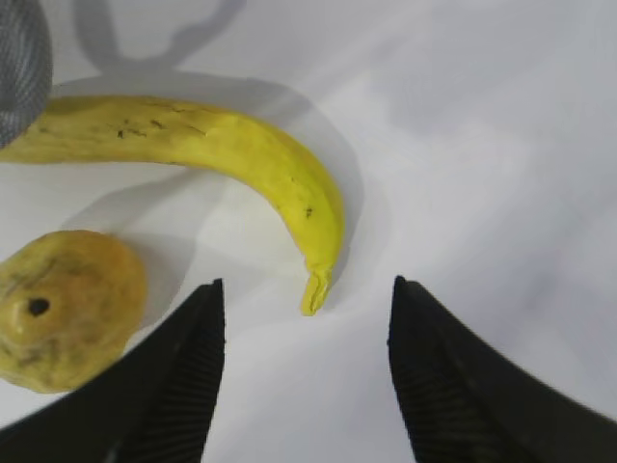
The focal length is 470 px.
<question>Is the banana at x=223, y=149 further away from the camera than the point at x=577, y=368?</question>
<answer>No</answer>
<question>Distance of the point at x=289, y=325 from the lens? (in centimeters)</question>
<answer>25.6 cm.</answer>
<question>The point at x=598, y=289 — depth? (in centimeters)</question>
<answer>26.9 cm or so.</answer>
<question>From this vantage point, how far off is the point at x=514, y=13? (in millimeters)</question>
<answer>Somewhere near 266 mm.</answer>
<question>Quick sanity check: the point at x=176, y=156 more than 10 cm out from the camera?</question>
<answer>Yes</answer>
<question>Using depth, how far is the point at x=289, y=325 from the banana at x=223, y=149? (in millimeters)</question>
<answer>102 mm or so.</answer>
